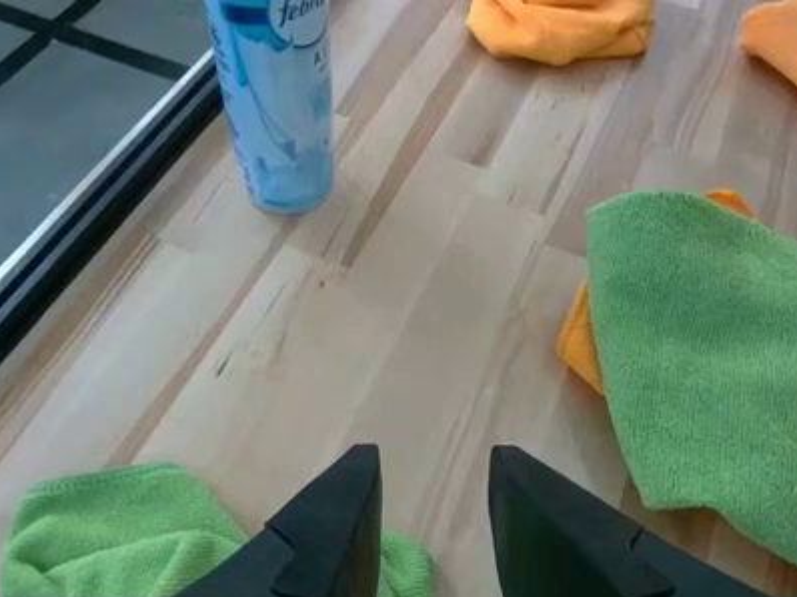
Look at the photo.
If this photo were rotated 90 degrees counterclockwise, would the green towel located at <767, 371> end up nearer the top or bottom? Answer: top
Is it false that the bottle located at <269, 33> sits left of the photo's centre? Answer: no
In a selfie-style mirrored version of this photo, is the green towel located at <767, 371> on the right side? Answer: no
A vertical line starts at the photo's centre and slides sideways. To cross the bottle located at <269, 33> before reaching a side edge, which way should it slide, right or left? Answer: left
